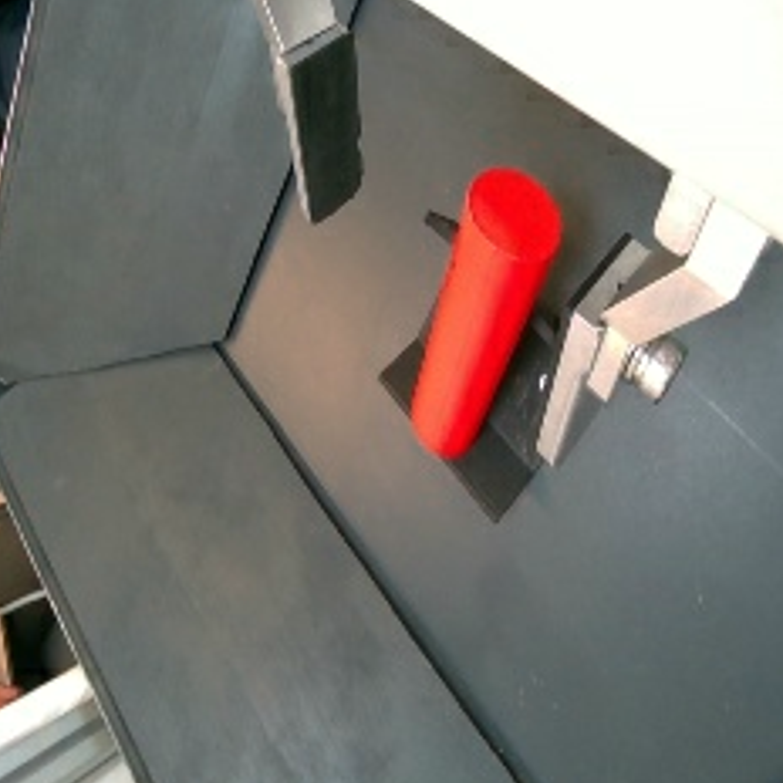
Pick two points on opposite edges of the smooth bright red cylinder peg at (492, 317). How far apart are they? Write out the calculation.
Physical size ~ 4.8 cm
Edge pixels: (439, 302), (524, 326)
Apparent size = sqrt((524 - 439)**2 + (326 - 302)**2) = 88 px
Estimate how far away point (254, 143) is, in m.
0.454
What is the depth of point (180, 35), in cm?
41.7
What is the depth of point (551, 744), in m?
0.391
